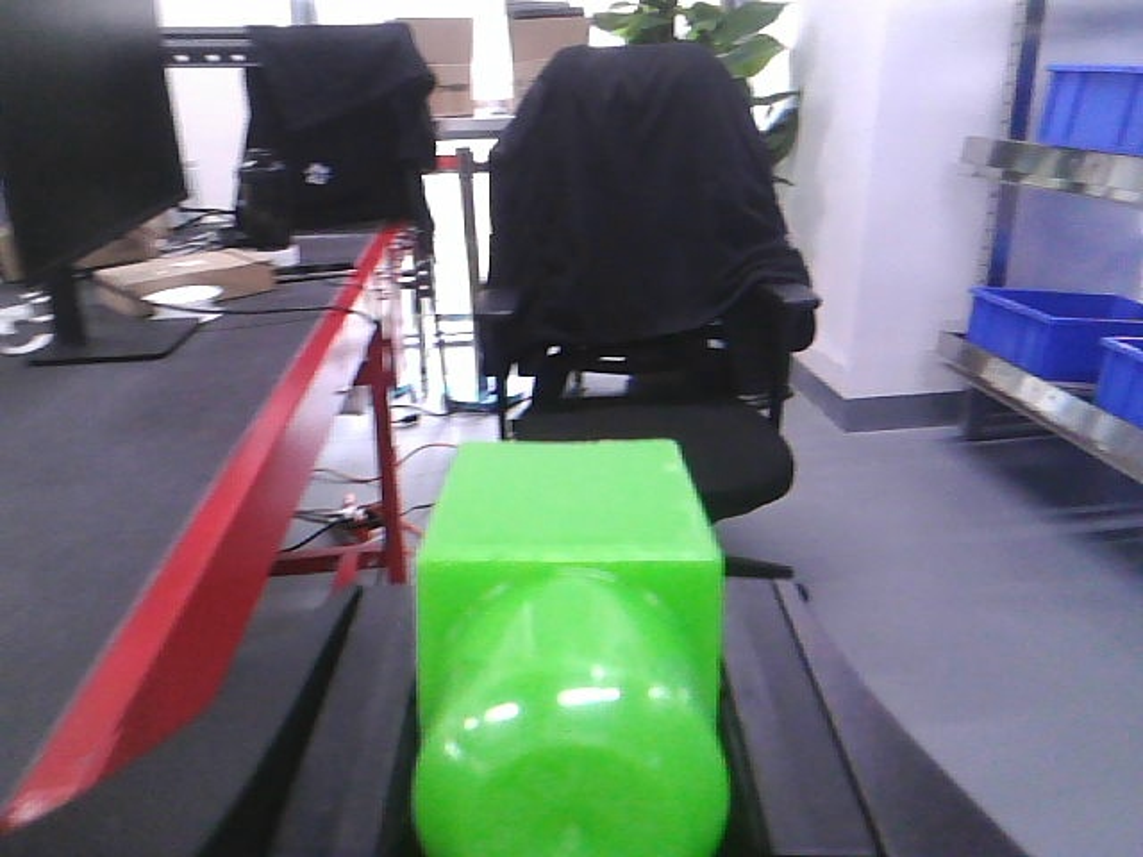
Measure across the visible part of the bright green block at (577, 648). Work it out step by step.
Physical size ≈ 3.1 cm
Edge pixels: (417, 648), (724, 648)
Size in pixels = 724 - 417 = 307 px
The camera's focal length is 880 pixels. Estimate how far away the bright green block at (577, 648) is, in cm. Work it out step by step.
Distance from the camera = focal length * physical size / size in pixels = 880 * 3.1 / 307 = 8.9 cm
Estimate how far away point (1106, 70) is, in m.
1.78
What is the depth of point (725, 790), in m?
0.08
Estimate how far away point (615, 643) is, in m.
0.08
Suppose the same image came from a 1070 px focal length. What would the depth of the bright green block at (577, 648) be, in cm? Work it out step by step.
Distance from the camera = focal length * physical size / size in pixels = 1070 * 3.1 / 307 = 10.8 cm
